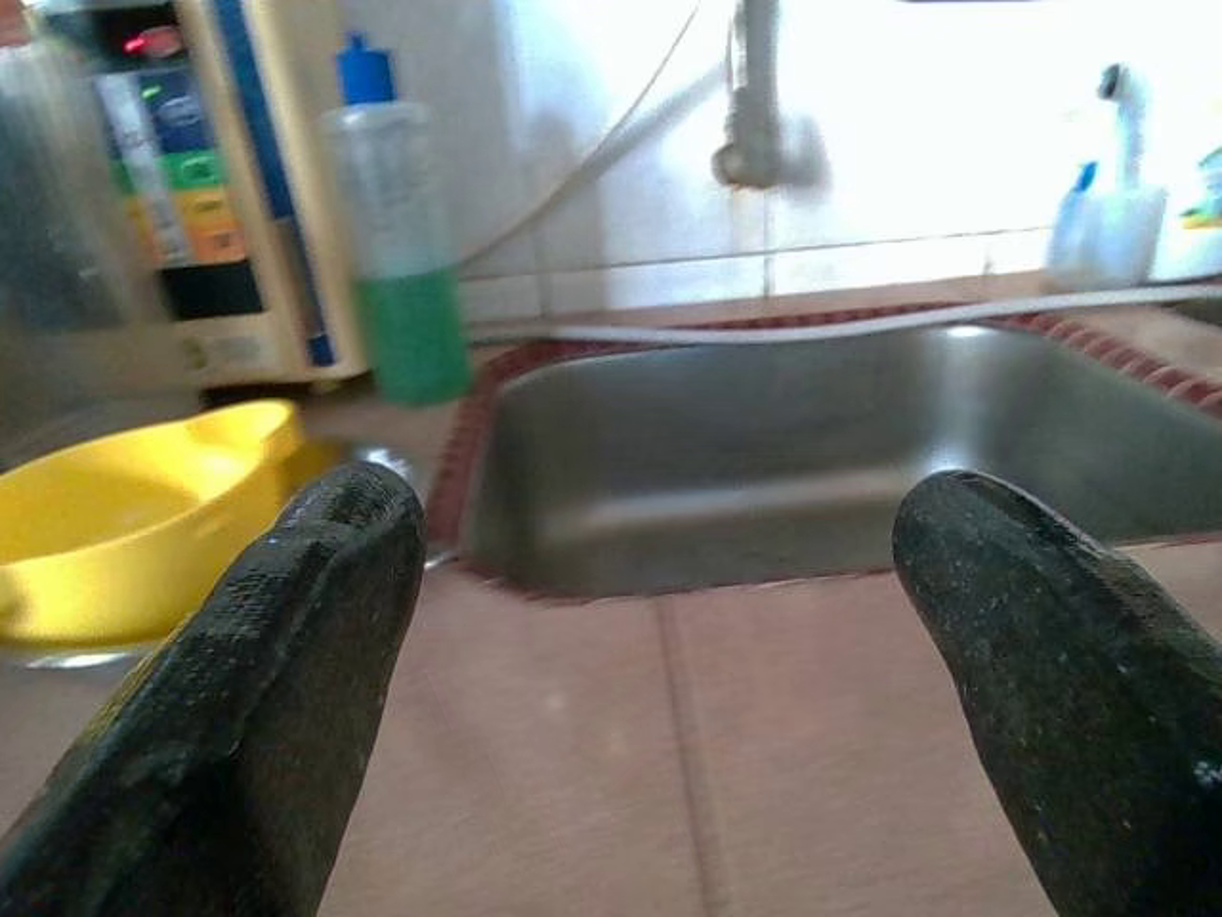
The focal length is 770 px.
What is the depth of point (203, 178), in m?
0.413
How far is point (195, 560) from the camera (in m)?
0.244
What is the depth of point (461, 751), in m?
0.219
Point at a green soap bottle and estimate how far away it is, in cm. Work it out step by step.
Position in the image: (409, 316)
Edges: (345, 226), (441, 210)
Apparent size = √((441 − 345)² + (226 − 210)²) = 97 px
Actual size ≈ 5.4 cm
Depth = focal length × actual size / apparent size = 770 × 5.4 / 97 = 42.9 cm
